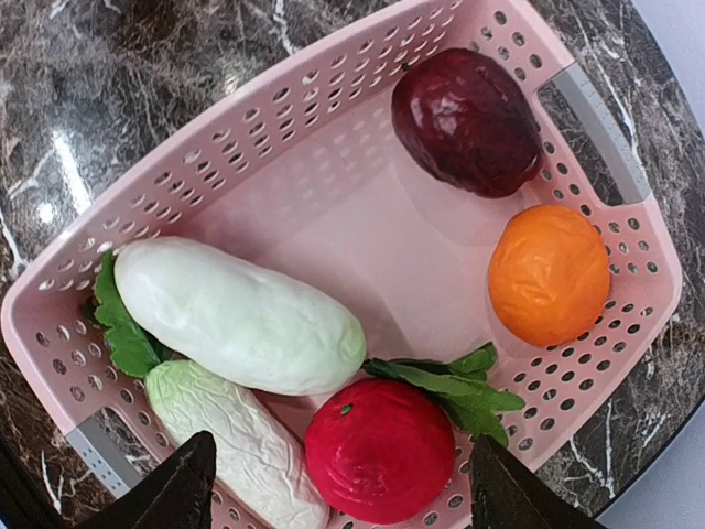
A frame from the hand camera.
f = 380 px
Along the approach axis only, how far from the fingertips to the red fruit near (x=380, y=443) (mm)? Answer in a sentence.
The along-axis distance from the fingertips to the red fruit near (x=380, y=443) works out to 41 millimetres.
For alignment with the orange, is a left correction of the hand required?
No.
Whether the red fruit near (x=380, y=443) is to the gripper's right.
Yes.
